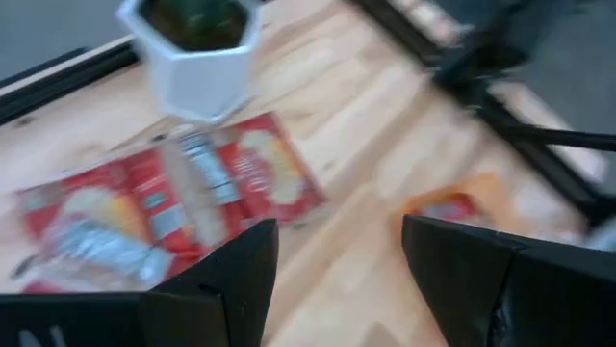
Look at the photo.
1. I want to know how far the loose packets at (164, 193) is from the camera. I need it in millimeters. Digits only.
384
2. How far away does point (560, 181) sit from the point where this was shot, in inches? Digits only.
23.6
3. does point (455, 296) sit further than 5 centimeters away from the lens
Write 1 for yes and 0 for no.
1
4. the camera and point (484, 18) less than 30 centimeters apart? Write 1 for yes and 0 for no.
0
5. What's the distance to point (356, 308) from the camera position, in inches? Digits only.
16.6
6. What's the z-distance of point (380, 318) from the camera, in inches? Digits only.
16.7
